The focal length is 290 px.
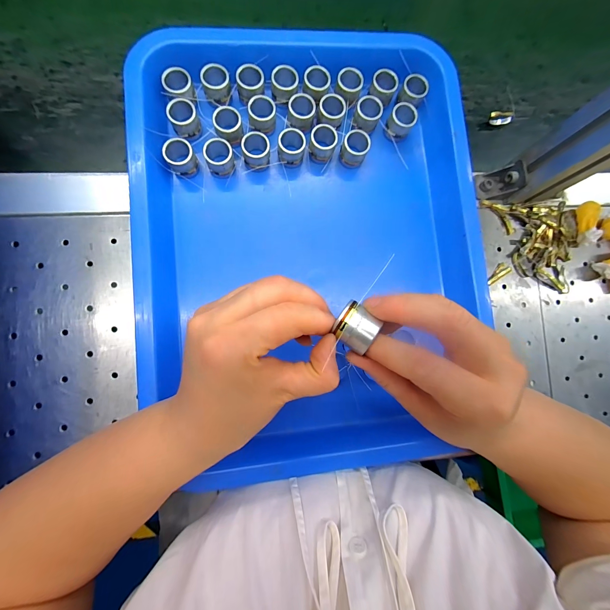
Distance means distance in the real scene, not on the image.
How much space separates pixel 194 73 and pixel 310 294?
0.245 meters

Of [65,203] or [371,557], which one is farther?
[65,203]

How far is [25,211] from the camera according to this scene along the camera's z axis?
0.251 m

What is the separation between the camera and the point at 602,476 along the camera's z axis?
21.1cm

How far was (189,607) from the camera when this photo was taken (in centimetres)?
15.4

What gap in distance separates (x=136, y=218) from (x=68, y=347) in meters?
0.127

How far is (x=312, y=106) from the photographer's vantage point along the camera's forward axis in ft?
0.867

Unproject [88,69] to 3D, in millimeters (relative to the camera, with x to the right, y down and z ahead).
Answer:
(-210, -229, 277)

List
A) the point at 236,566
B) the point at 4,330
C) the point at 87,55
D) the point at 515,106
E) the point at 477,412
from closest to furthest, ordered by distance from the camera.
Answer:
the point at 477,412
the point at 236,566
the point at 4,330
the point at 87,55
the point at 515,106

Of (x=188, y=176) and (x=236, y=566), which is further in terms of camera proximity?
(x=188, y=176)

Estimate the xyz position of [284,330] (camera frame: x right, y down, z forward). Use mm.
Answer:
(-10, 12, 140)

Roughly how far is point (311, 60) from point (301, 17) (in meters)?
0.093

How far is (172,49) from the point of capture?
241 millimetres

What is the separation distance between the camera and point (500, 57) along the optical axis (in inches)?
13.16

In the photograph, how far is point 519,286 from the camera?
0.981ft

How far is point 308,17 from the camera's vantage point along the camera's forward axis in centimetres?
30.9

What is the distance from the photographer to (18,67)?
0.268m

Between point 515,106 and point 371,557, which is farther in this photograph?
point 515,106

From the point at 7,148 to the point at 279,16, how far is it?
300 mm

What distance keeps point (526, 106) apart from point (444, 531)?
43.8cm

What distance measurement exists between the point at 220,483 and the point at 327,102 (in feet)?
1.133

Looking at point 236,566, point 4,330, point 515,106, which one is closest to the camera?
point 236,566

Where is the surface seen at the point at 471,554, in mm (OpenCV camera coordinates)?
(109, 162, 185)
